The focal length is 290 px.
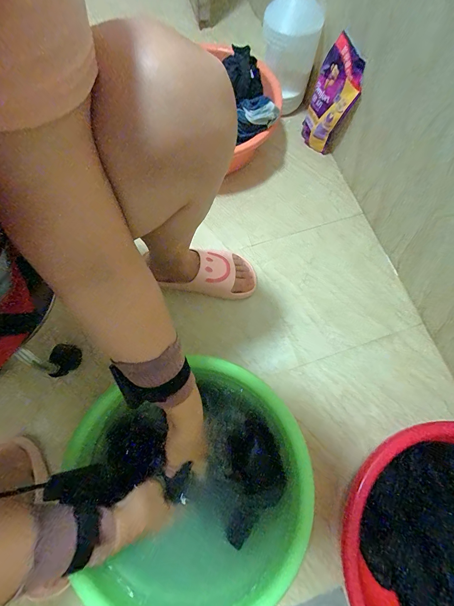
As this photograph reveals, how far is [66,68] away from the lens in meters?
0.179

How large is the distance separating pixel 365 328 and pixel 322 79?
54.8cm

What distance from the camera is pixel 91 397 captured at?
0.556 m

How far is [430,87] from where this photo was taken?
421 mm

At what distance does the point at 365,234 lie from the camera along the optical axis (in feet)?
2.189

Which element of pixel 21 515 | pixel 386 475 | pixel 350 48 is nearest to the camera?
pixel 21 515

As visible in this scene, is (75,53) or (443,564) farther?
(443,564)

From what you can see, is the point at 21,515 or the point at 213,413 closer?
the point at 21,515

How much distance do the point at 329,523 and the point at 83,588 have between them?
393 mm

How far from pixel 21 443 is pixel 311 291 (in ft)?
2.085

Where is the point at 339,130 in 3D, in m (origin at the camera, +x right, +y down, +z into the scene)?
(0.252, -0.386, 0.640)

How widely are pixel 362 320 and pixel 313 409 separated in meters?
0.216

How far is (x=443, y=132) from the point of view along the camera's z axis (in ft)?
1.531

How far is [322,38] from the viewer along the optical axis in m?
0.613

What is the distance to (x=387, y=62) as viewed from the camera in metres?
0.435

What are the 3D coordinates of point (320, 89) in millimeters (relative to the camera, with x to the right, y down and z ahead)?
(209, -477, 638)

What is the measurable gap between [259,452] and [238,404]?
7.7 cm

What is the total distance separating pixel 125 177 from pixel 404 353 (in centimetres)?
62.1

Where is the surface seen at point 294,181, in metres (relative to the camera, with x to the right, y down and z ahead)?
(0.173, -0.311, 0.732)

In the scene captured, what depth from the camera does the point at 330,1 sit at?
544 millimetres

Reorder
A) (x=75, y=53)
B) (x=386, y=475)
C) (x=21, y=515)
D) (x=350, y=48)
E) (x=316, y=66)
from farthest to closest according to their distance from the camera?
(x=316, y=66) → (x=350, y=48) → (x=386, y=475) → (x=21, y=515) → (x=75, y=53)

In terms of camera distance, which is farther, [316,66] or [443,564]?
[316,66]

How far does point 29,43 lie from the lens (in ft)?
0.563
